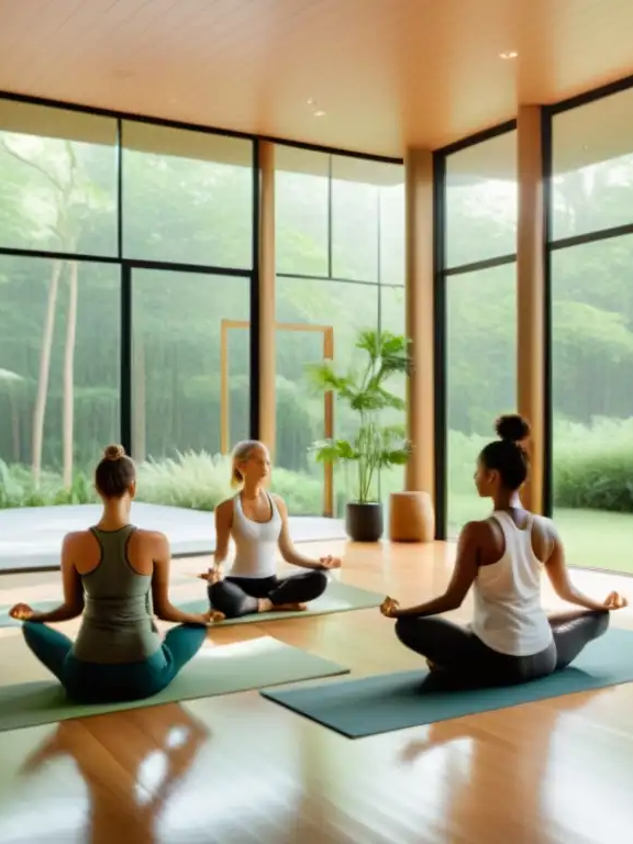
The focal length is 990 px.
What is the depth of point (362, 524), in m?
8.05
